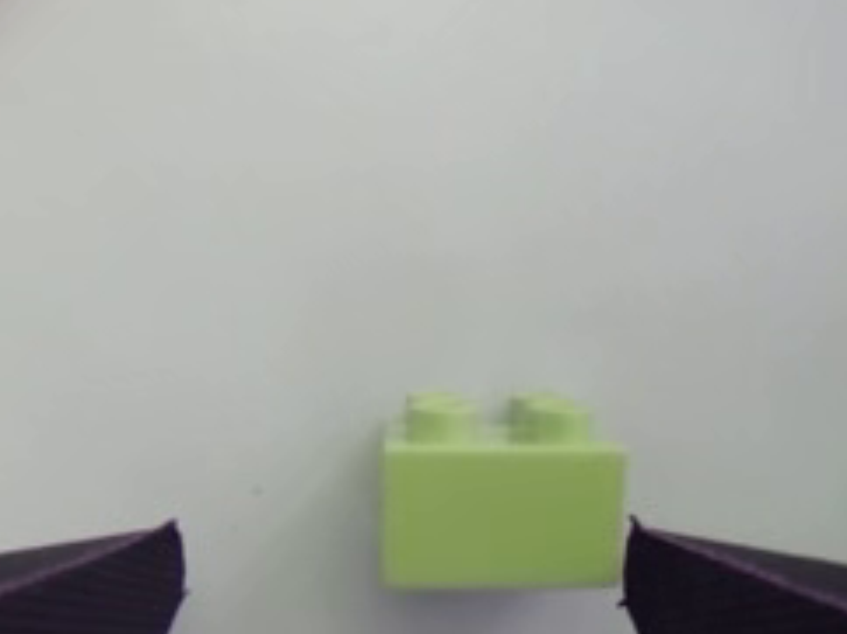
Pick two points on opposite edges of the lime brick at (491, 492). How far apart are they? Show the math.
Real size: about 3.1 cm
Opposite edges: (379, 492), (624, 492)
Size in the image = 624 - 379 = 245 px
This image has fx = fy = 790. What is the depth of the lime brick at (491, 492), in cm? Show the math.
Depth = focal length * real size / size in the image = 790 * 3.1 / 245 = 10.0 cm
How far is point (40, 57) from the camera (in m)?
0.128
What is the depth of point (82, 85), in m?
0.128
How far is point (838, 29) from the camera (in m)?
0.129
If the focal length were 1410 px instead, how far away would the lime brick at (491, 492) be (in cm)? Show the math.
Depth = focal length * real size / size in the image = 1410 * 3.1 / 245 = 17.8 cm
